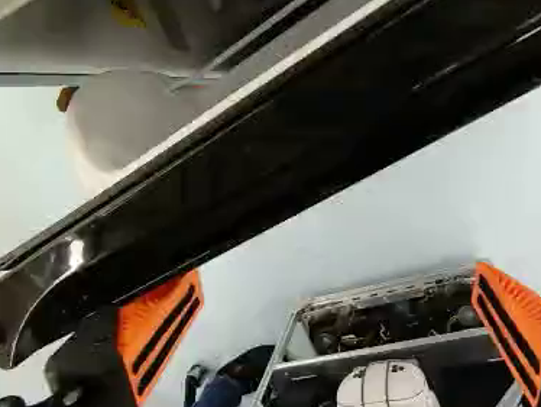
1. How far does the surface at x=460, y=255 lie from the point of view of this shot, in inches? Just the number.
33.5
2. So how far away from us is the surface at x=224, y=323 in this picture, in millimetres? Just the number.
1172
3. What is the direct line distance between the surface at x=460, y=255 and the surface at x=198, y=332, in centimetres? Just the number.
86.7
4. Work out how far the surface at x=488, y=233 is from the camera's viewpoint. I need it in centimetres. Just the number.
81.2
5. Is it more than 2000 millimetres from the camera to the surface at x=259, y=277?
no
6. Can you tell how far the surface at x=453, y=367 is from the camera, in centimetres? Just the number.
61.3
